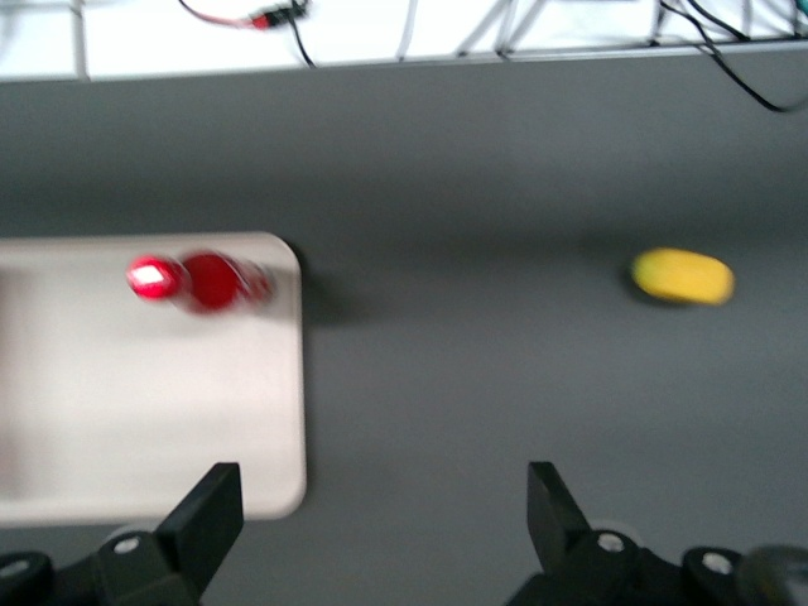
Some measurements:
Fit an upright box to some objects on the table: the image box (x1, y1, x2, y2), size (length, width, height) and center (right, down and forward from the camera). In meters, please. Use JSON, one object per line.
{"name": "yellow object", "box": [631, 247, 735, 306], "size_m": [0.086, 0.046, 0.047], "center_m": [0.258, -0.023, 0.455]}

